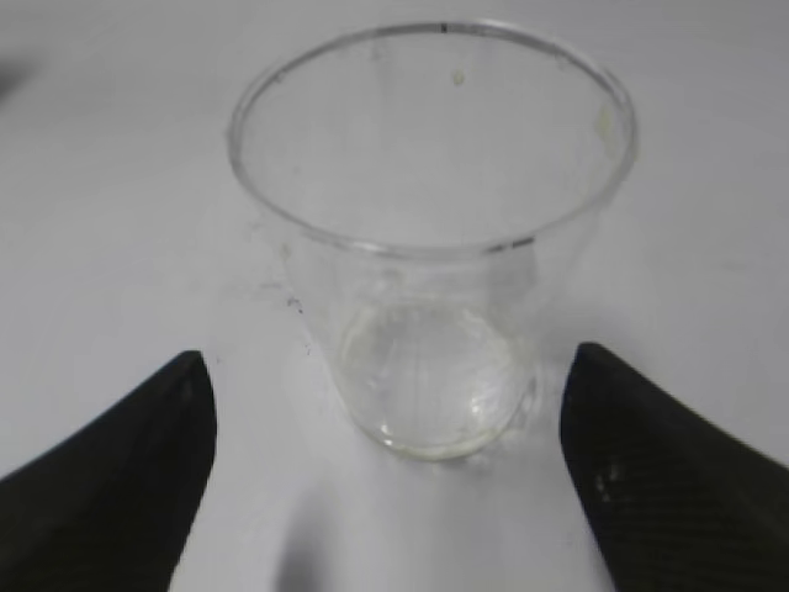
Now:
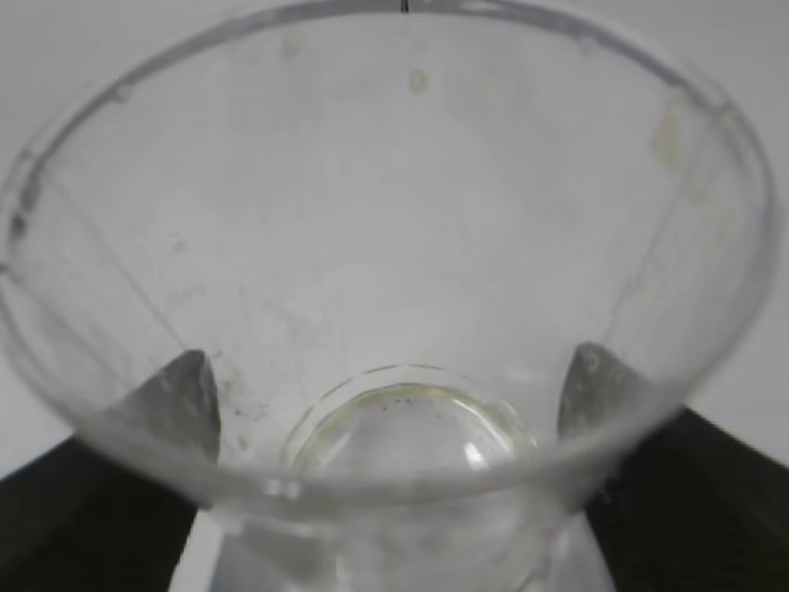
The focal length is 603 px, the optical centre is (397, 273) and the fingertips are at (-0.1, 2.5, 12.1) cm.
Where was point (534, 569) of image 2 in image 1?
[514, 417]
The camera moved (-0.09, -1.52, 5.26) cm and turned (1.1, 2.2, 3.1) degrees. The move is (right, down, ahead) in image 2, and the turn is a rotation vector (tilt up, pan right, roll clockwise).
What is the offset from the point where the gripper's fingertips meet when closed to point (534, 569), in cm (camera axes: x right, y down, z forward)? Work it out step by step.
Same point in image 1: (514, 417)
Lens distortion: small
Without the rotation = (514, 417) rotated by (-1.1, -2.2, -3.1) degrees = (499, 422)
Shift in y = 422 - 569 = -147 px
Pixels from centre = 422 - 273 = 149 px
Depth = (focal length × move down - pixels from centre × move ahead) / shift = (603 × (-1.52) - 149 × 5.26) / (-147) = (-916.56 - 783.74) / (-147) = -1700.3 / (-147) = 11.6 cm
Right of the camera = (x - centre x) × depth / focal length = (534 - 397) × 11.6 / 603 = 2.6 cm
Down from the camera = (y - centre y) × depth / focal length = (569 - 273) × 11.6 / 603 = 5.7 cm
Offset = (right, down, depth) - fingertips = (2.6, 5.7, 11.6) - (-0.1, 2.5, 12.1) = (2.7, 3.2, -0.5) cm
If I closed now, would that point be between the fingertips? no
